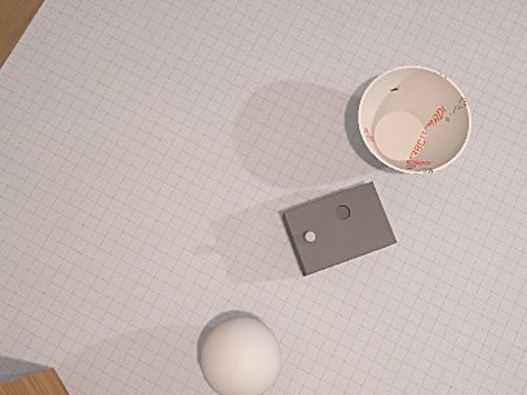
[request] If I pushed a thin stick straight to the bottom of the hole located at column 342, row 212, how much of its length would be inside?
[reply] 0.5 cm
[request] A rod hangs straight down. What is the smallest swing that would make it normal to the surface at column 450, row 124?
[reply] 65°
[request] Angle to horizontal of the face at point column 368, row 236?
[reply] 0°
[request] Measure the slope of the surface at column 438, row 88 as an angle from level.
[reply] 69°
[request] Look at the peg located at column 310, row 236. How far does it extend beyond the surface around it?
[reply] 1.2 cm
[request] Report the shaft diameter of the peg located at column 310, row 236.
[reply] 0.7 cm
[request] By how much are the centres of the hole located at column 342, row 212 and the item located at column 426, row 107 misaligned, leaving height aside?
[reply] 8.4 cm
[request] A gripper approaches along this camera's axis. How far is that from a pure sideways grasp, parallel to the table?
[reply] 79°
